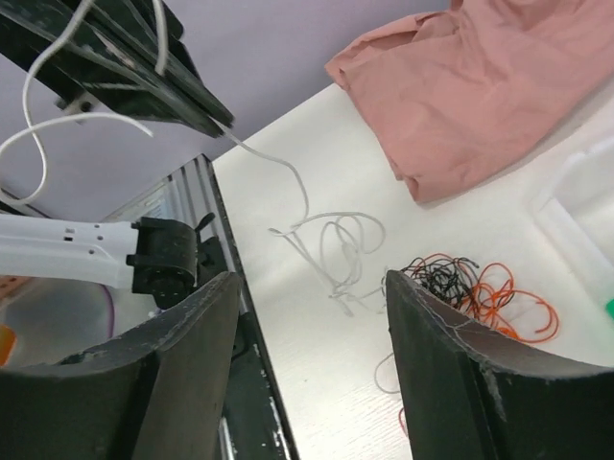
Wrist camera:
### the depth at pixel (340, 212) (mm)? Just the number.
558

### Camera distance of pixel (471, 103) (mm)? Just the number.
540

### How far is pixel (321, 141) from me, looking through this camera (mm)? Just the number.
646

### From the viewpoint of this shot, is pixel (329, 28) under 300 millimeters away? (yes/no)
No.

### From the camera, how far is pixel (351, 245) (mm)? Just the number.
521

